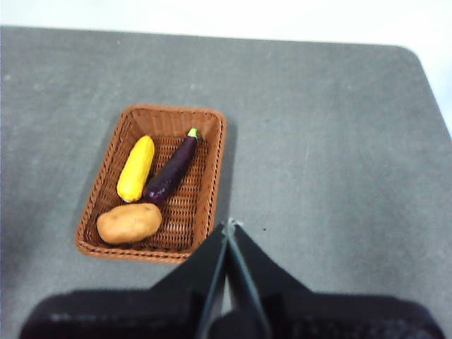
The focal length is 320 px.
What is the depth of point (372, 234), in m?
0.532
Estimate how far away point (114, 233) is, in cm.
45.0
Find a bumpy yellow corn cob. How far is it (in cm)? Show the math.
Position in the image: (136, 168)
Opposite edges: (124, 164), (149, 172)
Apparent size = √((149 - 124)² + (172 - 164)²) = 26 px
Actual size ≈ 4.2 cm
Distance = focal length × actual size / apparent size = 320 × 4.2 / 26 = 51.7 cm
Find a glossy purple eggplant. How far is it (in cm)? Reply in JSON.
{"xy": [171, 168], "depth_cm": 52.9}
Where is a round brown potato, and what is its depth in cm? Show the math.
Position in the image: (129, 222)
Opposite edges: (126, 204), (132, 243)
Apparent size = √((132 - 126)² + (243 - 204)²) = 39 px
Actual size ≈ 5.8 cm
Distance = focal length × actual size / apparent size = 320 × 5.8 / 39 = 47.6 cm
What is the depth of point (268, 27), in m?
0.781
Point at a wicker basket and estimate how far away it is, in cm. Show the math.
Position in the image: (185, 210)
Opposite edges: (97, 175), (217, 190)
Apparent size = √((217 - 97)² + (190 - 175)²) = 121 px
Actual size ≈ 18.7 cm
Distance = focal length × actual size / apparent size = 320 × 18.7 / 121 = 49.5 cm
